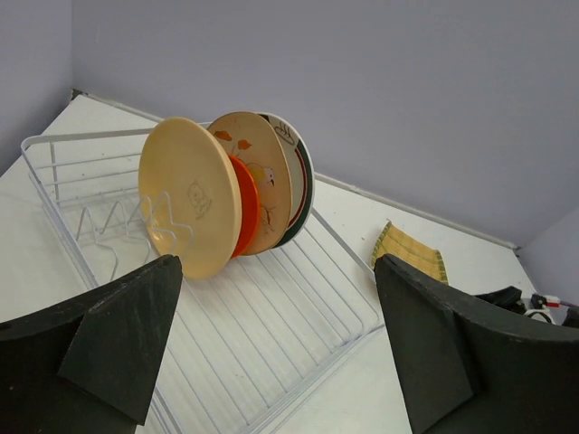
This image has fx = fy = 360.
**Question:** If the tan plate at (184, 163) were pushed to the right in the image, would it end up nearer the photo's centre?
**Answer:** yes

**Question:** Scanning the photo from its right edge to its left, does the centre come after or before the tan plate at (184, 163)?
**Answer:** before

